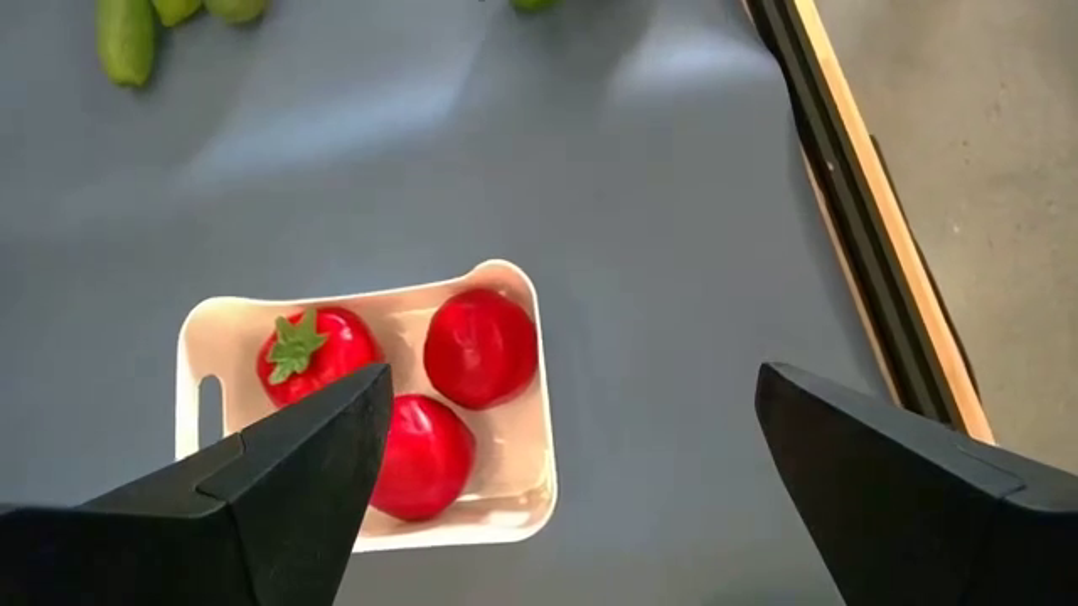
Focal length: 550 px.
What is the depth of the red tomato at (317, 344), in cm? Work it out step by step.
Real span ≈ 6.2 cm
Endpoints: (257, 374), (363, 323)
Span in pixels = sqrt((363 - 257)^2 + (374 - 323)^2) = 118 px
Distance = focal length * real span / span in pixels = 550 * 6.2 / 118 = 28.9 cm
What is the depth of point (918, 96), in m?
1.121
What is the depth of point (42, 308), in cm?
39.9
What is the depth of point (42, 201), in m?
0.413
